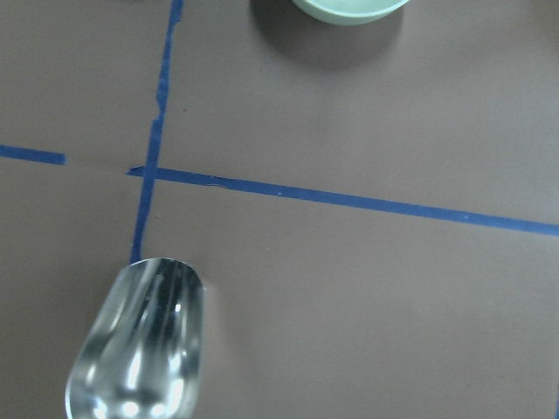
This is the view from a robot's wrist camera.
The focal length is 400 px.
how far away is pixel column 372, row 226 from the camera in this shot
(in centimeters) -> 36.1 cm
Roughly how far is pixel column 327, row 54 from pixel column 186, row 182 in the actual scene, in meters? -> 0.168 m
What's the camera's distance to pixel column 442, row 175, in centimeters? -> 36.5 cm
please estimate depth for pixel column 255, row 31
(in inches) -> 13.9 in
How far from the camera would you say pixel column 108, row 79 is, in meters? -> 0.346 m
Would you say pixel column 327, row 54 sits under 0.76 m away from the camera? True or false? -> True
